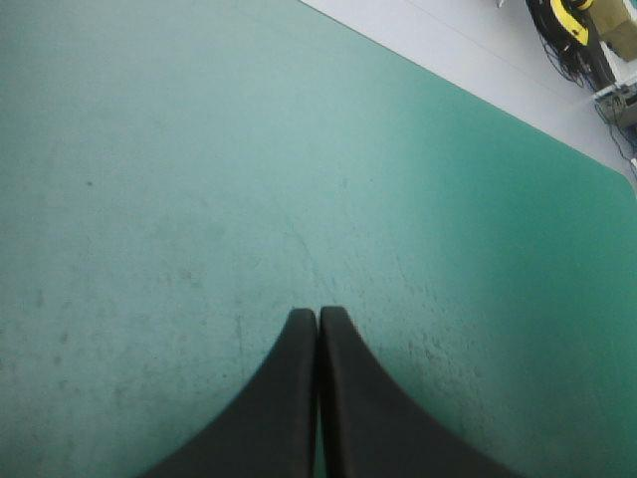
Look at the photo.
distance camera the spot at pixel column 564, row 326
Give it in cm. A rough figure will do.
The spot at pixel column 564, row 326 sits about 57 cm away.
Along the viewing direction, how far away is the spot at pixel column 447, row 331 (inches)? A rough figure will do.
Depth: 17 in.
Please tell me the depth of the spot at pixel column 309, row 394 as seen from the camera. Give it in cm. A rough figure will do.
Roughly 8 cm from the viewpoint.
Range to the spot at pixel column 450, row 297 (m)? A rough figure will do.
0.45 m.
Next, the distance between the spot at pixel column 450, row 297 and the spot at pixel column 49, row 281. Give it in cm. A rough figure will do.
About 33 cm, straight-line.
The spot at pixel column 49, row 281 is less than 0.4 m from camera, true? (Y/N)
Y.
